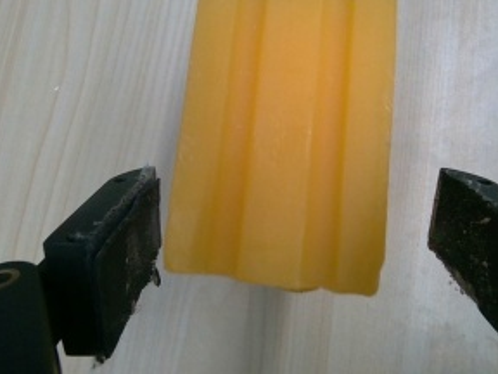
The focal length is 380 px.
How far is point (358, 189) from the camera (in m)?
0.118
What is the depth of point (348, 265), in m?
0.116
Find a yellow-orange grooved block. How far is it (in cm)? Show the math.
Pixel: (279, 206)
Opposite edges: (181, 127), (390, 138)
Size in pixels = sqrt((390 - 181)**2 + (138 - 127)**2) = 209 px
Physical size ~ 6.8 cm
Depth = focal length * physical size / size in pixels = 380 * 6.8 / 209 = 12.4 cm
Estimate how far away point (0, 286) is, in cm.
6.1
